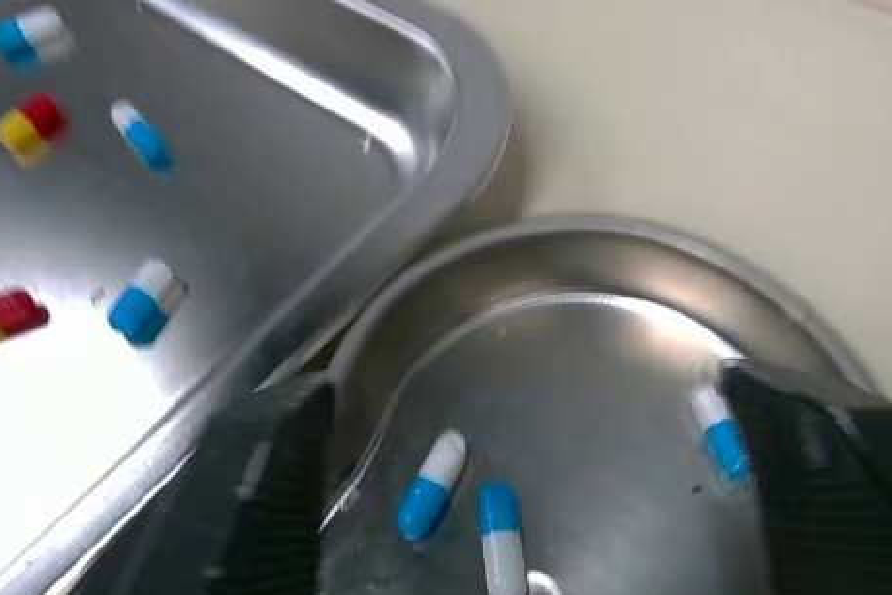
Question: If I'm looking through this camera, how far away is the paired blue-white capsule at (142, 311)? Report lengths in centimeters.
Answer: 17.9

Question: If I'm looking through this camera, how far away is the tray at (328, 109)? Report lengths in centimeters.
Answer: 21.1

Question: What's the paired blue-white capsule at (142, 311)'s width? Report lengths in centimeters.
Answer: 1.2

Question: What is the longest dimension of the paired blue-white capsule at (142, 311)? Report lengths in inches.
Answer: 0.8

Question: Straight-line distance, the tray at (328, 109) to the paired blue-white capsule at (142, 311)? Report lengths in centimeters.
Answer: 7.6

